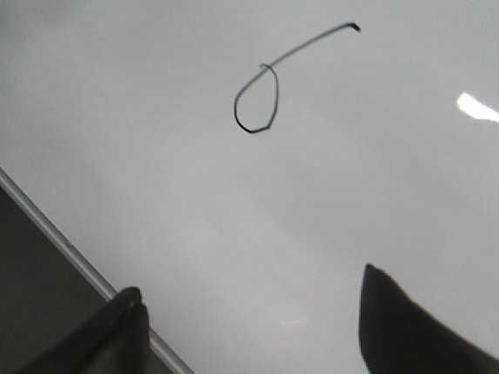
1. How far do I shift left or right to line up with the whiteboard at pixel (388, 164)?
Right by 4 inches.
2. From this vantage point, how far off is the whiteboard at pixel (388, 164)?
12 inches.
